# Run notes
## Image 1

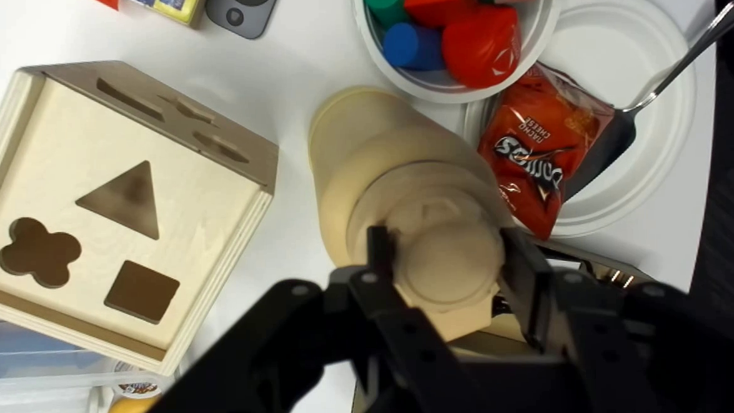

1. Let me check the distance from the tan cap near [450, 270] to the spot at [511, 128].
24.1 cm
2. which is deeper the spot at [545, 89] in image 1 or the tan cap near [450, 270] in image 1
The spot at [545, 89] in image 1 sits farther back.
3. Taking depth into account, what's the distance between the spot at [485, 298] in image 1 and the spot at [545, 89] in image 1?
About 25.2 cm.
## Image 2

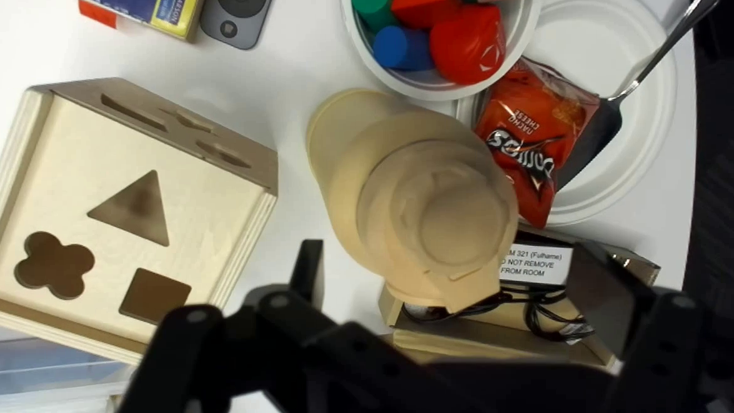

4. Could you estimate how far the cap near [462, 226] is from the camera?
Close to 17.0 cm.
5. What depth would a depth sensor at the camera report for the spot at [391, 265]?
Looks like 18.7 cm.
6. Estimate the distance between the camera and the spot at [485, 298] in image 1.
The camera is 16.5 cm from the spot at [485, 298] in image 1.
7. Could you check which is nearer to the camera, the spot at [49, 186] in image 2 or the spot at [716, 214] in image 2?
The spot at [49, 186] in image 2 is nearer the lens.
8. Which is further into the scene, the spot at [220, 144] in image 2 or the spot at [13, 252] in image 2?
The spot at [220, 144] in image 2 is the more distant one.
